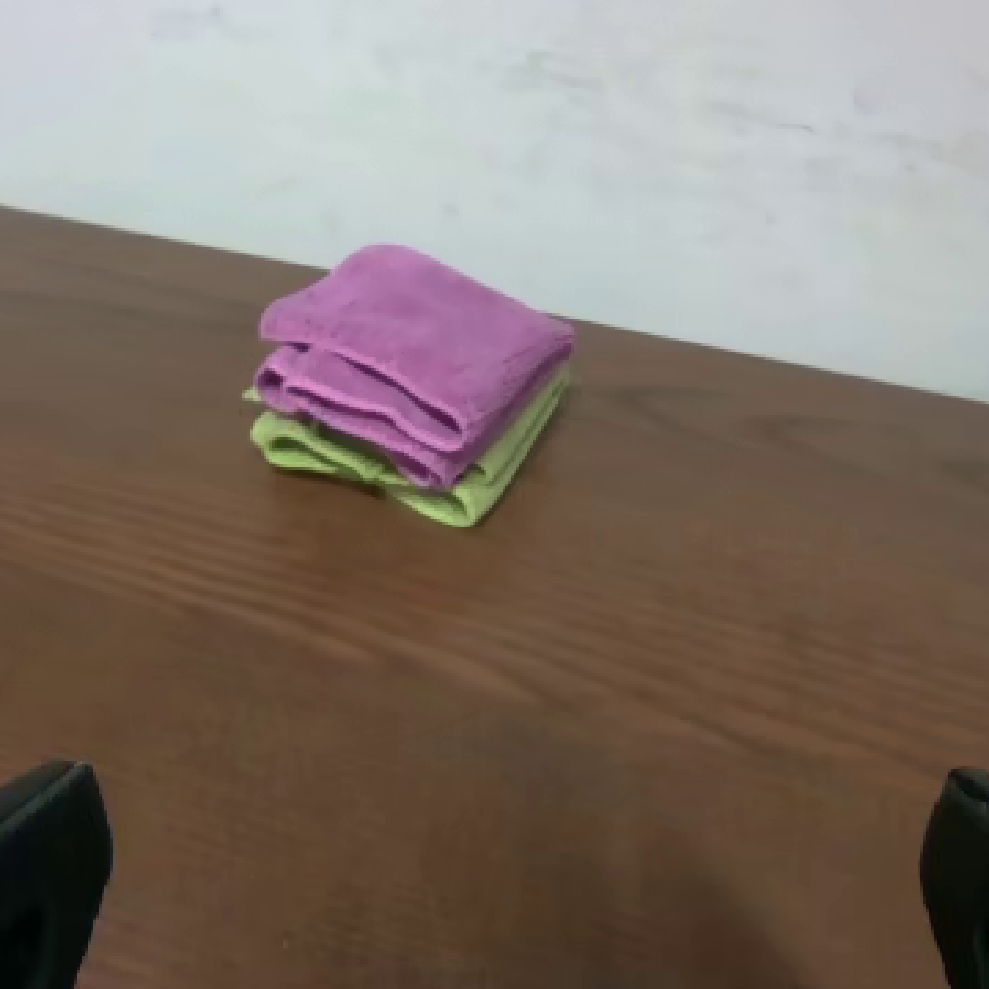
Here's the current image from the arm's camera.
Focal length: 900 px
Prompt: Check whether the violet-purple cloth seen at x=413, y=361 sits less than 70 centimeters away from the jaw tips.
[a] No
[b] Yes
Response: b

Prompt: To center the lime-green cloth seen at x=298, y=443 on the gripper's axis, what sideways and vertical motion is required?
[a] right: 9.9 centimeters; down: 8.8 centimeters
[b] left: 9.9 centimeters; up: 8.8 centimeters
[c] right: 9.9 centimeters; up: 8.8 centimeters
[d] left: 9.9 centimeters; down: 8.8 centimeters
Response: d

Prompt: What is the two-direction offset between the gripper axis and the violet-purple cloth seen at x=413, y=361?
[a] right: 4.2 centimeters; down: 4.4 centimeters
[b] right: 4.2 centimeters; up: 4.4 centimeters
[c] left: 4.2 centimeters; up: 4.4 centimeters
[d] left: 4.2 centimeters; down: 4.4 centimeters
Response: d

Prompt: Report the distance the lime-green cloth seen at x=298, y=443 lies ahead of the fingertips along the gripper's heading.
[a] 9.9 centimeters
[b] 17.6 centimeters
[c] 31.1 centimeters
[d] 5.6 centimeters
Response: c

